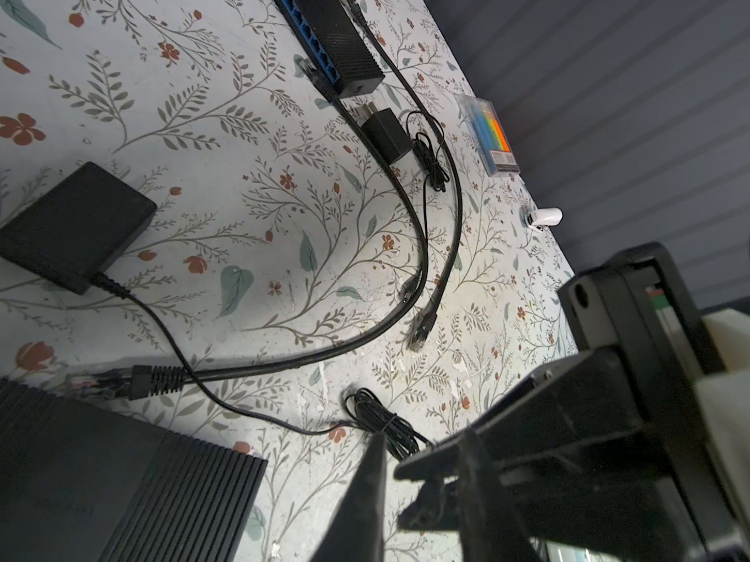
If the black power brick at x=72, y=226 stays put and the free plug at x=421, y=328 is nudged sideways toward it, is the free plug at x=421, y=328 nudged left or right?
left
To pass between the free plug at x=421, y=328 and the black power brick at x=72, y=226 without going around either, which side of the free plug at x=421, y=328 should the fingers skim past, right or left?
left
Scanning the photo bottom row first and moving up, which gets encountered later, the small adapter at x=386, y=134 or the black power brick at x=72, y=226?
the small adapter
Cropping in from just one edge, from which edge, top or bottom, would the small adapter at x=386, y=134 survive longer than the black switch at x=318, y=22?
top
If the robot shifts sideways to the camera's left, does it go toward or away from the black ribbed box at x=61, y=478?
toward
